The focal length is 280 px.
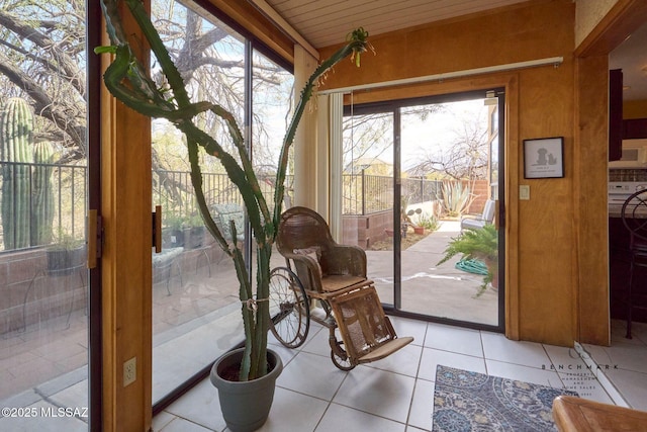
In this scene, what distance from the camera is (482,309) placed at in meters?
2.70

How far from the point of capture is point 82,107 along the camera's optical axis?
128 cm

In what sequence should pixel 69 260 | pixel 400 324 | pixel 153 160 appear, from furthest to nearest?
pixel 400 324, pixel 153 160, pixel 69 260

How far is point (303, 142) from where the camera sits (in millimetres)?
2734

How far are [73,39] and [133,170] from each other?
23.4 inches

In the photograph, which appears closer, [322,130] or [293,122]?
[293,122]

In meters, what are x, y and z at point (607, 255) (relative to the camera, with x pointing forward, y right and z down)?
(2.11, 2.11, 0.29)

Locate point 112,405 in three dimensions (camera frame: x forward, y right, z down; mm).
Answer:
(1327, -985, 883)

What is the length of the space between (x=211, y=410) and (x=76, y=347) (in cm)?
78

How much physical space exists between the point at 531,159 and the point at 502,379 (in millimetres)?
1665

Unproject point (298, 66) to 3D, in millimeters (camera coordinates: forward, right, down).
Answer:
(2689, -234, -1416)

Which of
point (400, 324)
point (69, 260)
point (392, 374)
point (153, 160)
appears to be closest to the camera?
point (69, 260)

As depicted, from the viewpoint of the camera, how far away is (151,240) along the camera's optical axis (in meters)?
1.49

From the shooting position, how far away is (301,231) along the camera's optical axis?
2451mm

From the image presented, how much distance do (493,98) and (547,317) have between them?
1.87 m

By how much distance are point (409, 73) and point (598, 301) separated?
2.39 meters

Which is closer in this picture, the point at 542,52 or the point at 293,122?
the point at 293,122

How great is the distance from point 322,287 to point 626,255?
8.62 feet

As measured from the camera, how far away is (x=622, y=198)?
14.1ft

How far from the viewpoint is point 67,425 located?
1.29 meters

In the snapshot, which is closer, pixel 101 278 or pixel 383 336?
pixel 101 278

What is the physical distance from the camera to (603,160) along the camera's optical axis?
211cm

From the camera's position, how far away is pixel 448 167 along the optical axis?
2.72 meters
